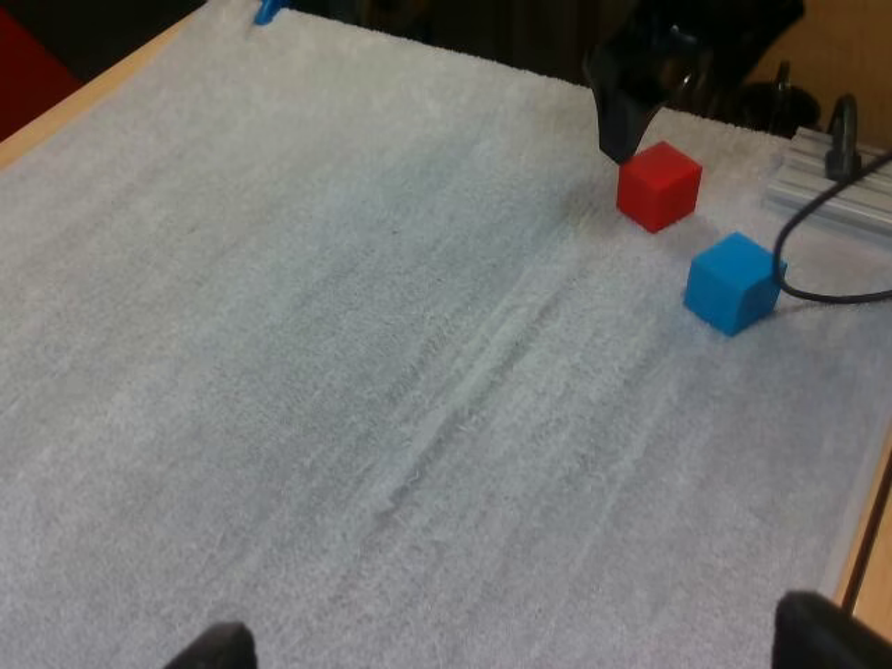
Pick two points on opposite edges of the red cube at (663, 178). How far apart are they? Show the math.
Physical size ≈ 5.4 cm
Edges: (634, 220), (682, 152)
Apparent size = √((682 − 634)² + (220 − 152)²) = 83 px
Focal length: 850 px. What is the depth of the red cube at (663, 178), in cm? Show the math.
Depth = focal length × physical size / apparent size = 850 × 5.4 / 83 = 55.3 cm
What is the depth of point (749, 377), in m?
0.49
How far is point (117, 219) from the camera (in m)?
0.63
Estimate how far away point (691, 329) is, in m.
0.52
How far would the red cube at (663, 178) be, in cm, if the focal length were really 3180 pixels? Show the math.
Depth = focal length × physical size / apparent size = 3180 × 5.4 / 83 = 206.9 cm
